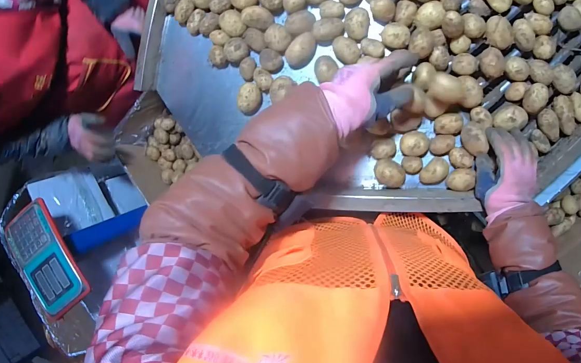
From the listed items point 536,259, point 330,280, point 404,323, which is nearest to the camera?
point 404,323

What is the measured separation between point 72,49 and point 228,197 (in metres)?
0.550

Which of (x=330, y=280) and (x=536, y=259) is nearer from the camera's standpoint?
(x=330, y=280)

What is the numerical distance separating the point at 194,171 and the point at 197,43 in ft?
1.197

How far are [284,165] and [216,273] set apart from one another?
0.445 feet

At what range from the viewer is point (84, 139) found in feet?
2.085

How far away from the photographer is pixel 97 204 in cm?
87.6

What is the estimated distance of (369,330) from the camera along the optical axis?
0.206m

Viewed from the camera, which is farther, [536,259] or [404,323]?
[536,259]

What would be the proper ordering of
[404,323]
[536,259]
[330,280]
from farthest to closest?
1. [536,259]
2. [330,280]
3. [404,323]

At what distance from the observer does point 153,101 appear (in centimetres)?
76.8

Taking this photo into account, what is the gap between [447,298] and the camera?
235mm

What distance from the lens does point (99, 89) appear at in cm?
66.5

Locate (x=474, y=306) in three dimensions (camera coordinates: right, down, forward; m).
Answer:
(0.145, 0.110, 0.219)

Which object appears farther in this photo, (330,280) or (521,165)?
(521,165)

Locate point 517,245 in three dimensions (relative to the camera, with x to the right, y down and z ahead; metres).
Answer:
(0.308, 0.103, 0.360)

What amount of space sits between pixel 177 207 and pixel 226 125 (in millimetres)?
312

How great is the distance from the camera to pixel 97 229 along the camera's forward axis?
82.0cm

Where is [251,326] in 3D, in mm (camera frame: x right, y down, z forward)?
(-31, 105, 214)

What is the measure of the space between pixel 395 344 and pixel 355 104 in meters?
0.275

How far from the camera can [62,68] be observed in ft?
1.747

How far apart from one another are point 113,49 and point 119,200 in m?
0.480

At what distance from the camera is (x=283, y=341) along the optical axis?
0.198 metres
